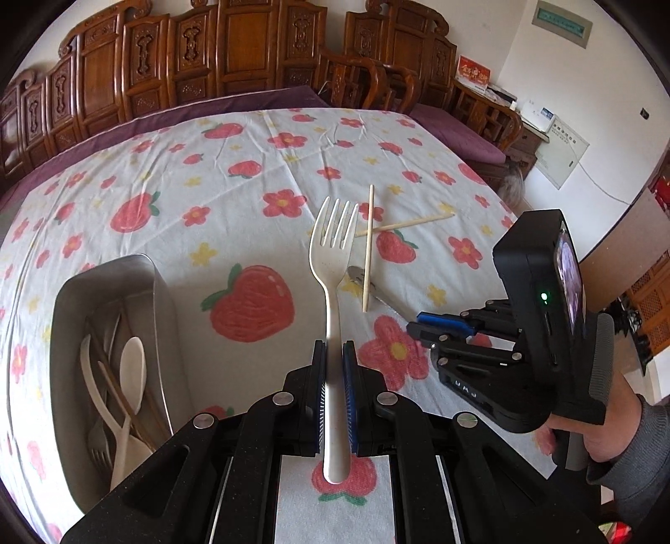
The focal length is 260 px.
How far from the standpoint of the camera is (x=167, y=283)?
0.217 meters

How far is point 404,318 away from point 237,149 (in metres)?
0.365

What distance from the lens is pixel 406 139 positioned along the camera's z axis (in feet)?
1.589

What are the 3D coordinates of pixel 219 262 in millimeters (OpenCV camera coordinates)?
(-116, -23, 242)

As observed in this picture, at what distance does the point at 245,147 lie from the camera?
36.9 cm

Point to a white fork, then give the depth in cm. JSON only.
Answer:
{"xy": [334, 268], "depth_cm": 15.4}

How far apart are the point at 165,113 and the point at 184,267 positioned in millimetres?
955

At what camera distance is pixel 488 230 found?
1.163ft

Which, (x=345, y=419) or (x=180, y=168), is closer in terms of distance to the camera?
(x=345, y=419)

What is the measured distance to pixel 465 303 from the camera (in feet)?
0.868

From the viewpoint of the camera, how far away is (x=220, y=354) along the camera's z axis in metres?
0.194

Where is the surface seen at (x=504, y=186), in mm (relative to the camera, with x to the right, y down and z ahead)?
(1124, -650, 1345)

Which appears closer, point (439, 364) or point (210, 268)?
point (439, 364)

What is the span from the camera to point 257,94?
817 mm

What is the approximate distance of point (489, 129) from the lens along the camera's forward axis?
98.5 cm

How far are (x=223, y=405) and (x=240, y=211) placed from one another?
0.214 m

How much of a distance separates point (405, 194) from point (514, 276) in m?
0.295

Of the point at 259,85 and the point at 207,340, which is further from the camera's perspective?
the point at 259,85
